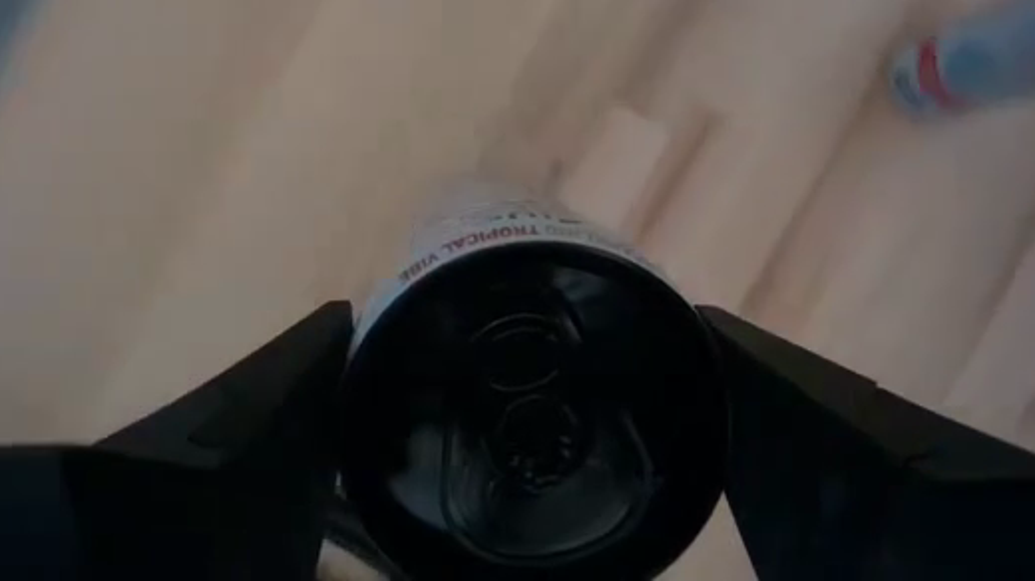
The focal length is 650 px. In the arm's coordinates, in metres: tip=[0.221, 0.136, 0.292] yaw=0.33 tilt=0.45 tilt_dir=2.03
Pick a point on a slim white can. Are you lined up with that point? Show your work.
Slim white can: pixel (522, 402)
Going straight down, the gripper lands at: (537, 341)
Gap right in the picture ≈ -0.003 m
Gap up in the picture ≈ -0.009 m
Picture right, in the arm's axes = (cos(yaw), sin(yaw)) = (cos(0.33), sin(0.33)) = (0.946, 0.324)
Picture up, in the arm's axes = (-sin(yaw), cos(yaw)) = (-0.324, 0.946)
Move = gap right × picture right + gap up × picture up = -0.003 × (0.946, 0.324) + (-0.009) × (-0.324, 0.946) = (0.000, -0.009) m
Target = tip + move = (0.221, 0.136) + (0.000, -0.009) = (0.221, 0.127) m
Length of the move = √(0.000² + (-0.009)²) = 0.009 m
Lined up (within 0.02 m)? 0.009 < 0.02, so yes
